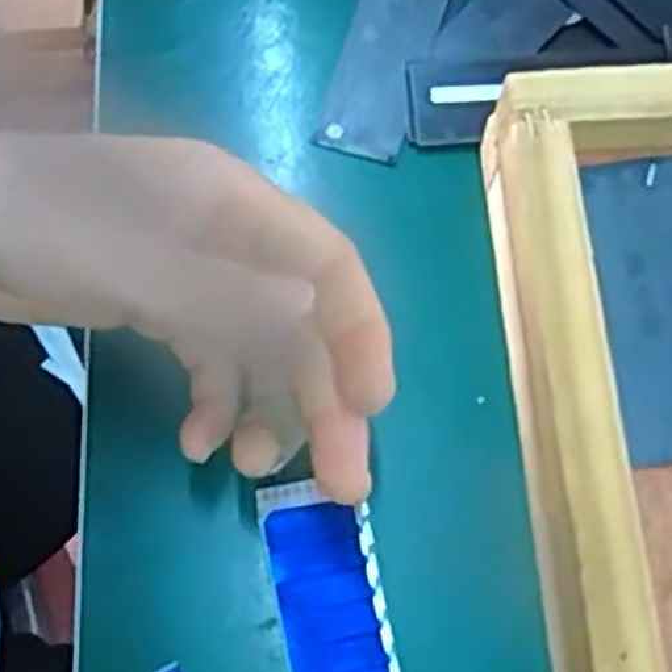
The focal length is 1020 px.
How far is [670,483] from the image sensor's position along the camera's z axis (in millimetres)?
285

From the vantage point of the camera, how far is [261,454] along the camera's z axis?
0.850 feet

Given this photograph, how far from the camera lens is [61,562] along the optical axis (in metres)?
0.635

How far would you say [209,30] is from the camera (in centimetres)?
38.1

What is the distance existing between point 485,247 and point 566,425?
8.3 centimetres

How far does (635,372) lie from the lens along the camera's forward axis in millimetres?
291

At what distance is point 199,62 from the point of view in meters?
0.381

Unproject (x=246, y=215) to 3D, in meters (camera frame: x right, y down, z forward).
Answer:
(-0.023, -0.030, 0.253)

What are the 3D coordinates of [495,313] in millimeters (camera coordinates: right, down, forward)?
(50, -7, 329)

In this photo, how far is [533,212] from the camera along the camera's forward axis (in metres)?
0.297

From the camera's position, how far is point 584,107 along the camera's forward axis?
0.304 m

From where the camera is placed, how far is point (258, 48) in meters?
0.381

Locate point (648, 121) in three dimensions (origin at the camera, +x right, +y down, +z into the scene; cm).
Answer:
(9.2, -6.4, 30.6)
